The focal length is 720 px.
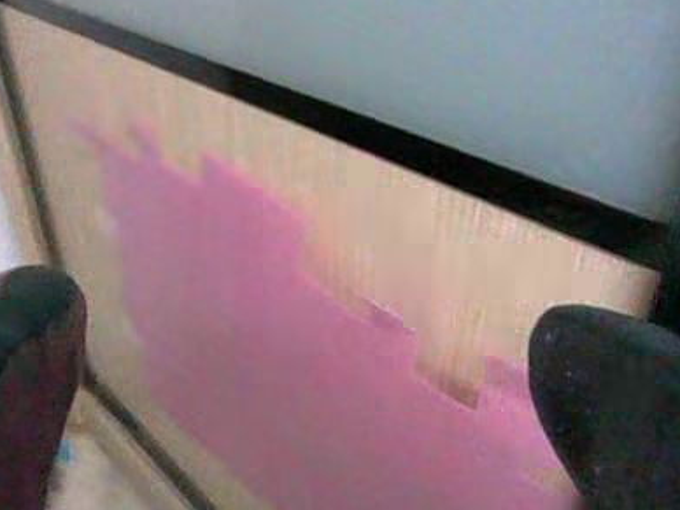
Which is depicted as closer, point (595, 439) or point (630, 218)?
point (595, 439)

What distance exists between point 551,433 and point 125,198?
0.668 meters

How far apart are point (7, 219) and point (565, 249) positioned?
84.3cm

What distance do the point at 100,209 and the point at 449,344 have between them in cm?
50.2

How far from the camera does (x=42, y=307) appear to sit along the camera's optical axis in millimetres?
82

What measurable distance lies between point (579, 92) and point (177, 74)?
1.088 ft

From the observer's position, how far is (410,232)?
410 millimetres

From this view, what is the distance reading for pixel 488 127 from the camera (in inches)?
13.81

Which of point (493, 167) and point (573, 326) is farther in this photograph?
point (493, 167)

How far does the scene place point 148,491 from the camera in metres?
1.022

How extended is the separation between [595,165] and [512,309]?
0.090 m

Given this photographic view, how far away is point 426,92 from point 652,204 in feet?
0.405

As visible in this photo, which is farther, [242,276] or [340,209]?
[242,276]

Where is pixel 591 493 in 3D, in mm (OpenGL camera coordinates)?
(31, -29, -90)

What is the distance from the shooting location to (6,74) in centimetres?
85.3

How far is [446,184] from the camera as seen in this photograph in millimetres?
381

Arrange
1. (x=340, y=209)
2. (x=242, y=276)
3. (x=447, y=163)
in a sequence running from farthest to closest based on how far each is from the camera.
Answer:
(x=242, y=276) → (x=340, y=209) → (x=447, y=163)

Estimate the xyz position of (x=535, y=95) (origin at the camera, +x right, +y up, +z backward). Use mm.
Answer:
(85, 70, -325)

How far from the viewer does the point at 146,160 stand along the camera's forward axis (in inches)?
25.28

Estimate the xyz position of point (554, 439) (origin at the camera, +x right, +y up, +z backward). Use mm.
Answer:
(29, -25, -101)

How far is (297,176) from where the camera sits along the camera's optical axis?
47.2cm

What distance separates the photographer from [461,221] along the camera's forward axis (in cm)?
38.0

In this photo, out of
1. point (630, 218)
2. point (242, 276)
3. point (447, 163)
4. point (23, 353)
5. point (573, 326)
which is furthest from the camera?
point (242, 276)
